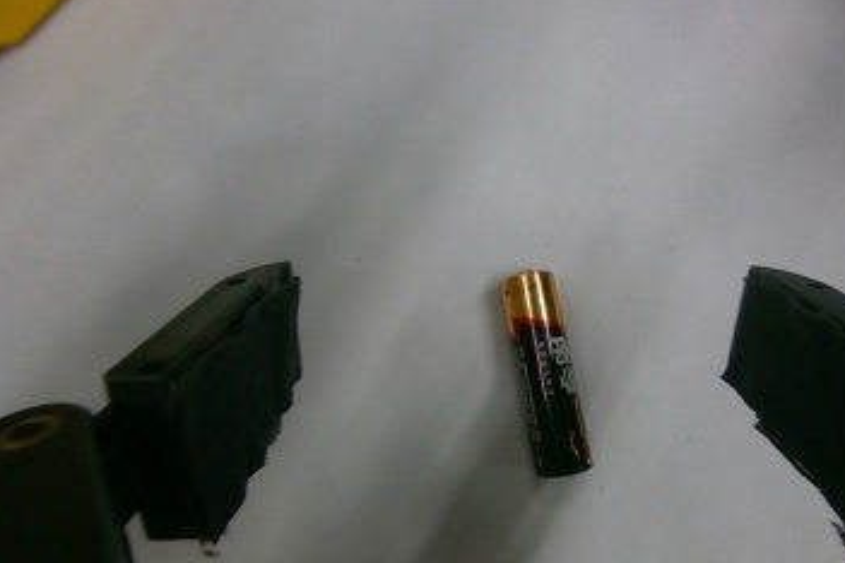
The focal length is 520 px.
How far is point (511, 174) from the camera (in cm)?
14.9
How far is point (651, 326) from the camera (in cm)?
14.2
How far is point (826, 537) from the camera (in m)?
0.133
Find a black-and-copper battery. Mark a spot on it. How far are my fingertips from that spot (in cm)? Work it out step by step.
Where the fingertips would meet: pixel (514, 304), depth ≈ 11.2 cm
Black-and-copper battery: pixel (545, 374), depth ≈ 12.2 cm
Forward = object depth - fingertip depth = 12.2 - 11.2 = 1.0 cm
Right of the fingertips ≈ 0.8 cm
Down from the fingertips ≈ 1.7 cm
Total distance = √(forward² + right² + down²) = √(1.0² + 0.8² + 1.7²) = 2.1 cm
